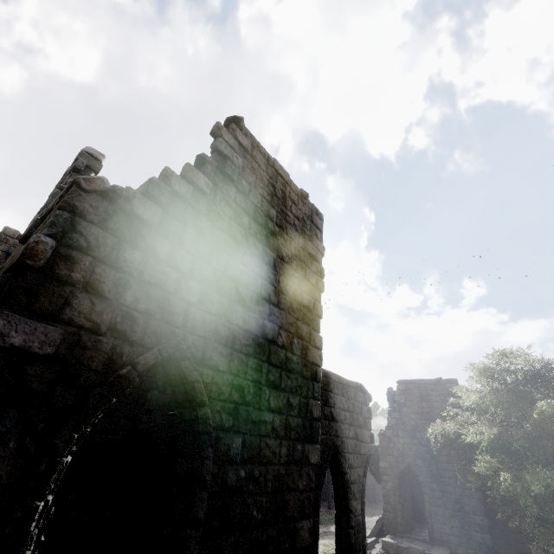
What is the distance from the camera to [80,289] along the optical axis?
10.6 feet

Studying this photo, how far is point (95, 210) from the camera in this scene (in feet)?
11.7

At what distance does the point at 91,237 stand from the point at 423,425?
2408 cm

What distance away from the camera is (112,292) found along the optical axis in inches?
138

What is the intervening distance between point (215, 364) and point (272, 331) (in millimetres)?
1524

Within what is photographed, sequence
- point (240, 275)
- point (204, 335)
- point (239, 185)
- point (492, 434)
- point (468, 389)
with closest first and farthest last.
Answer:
point (204, 335)
point (240, 275)
point (239, 185)
point (492, 434)
point (468, 389)

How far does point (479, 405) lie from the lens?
1500cm

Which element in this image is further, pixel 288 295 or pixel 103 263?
pixel 288 295

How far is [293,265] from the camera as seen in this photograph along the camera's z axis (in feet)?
23.2

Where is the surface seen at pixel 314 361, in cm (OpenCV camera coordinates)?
(91, 204, 669)

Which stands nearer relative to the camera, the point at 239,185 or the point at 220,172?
the point at 220,172

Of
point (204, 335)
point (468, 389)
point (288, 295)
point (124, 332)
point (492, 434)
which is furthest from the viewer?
point (468, 389)

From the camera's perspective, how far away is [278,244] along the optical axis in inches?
267

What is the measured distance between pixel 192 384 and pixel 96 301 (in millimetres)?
1739

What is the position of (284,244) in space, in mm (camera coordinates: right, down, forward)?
(186, -820, 7000)

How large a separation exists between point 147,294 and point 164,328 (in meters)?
0.53

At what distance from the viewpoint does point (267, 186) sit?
7.05m

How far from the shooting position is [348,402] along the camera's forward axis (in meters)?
9.97

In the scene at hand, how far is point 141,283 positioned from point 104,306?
1.88ft

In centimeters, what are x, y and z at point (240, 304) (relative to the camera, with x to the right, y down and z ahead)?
(-70, 52, 524)

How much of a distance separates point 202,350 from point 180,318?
62cm

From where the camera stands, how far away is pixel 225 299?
16.3 ft

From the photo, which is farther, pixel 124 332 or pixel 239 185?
pixel 239 185
